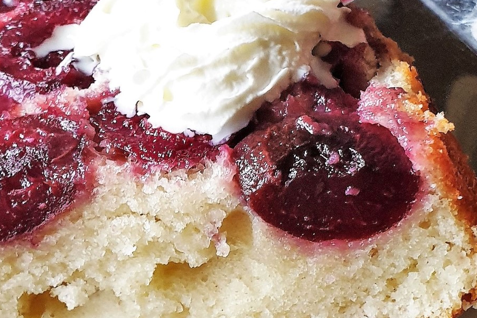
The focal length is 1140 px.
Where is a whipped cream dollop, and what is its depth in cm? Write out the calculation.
Pixel: (209, 33)
Endpoints: (39, 53), (338, 5)
Size in pixels = sqrt((338 - 39)^2 + (53 - 5)^2) = 303 px
True size ≈ 3.6 cm
Depth = focal length * true size / size in pixels = 1140 * 3.6 / 303 = 13.5 cm
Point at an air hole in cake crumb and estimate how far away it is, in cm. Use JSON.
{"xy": [176, 275], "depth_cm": 14.0}
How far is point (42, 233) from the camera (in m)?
0.135
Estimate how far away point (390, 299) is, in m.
0.138
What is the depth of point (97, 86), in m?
0.138
